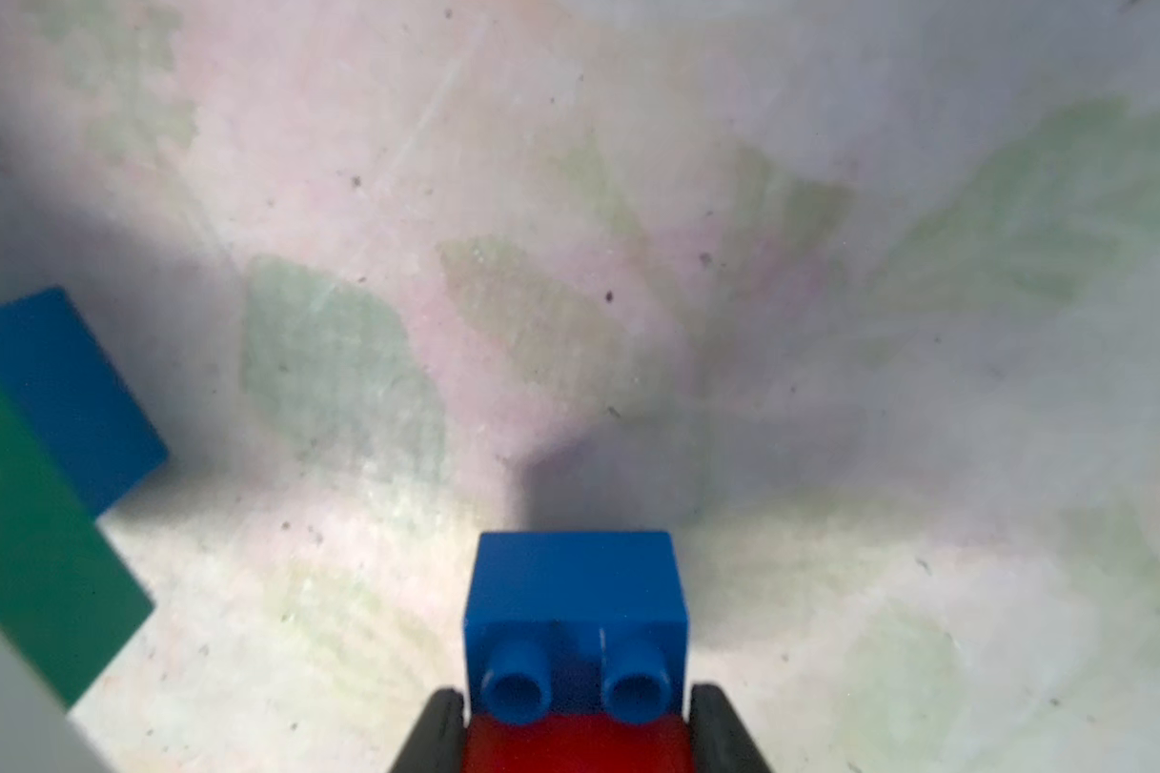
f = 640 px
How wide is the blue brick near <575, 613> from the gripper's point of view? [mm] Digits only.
31

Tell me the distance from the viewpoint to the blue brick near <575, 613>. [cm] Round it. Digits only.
9

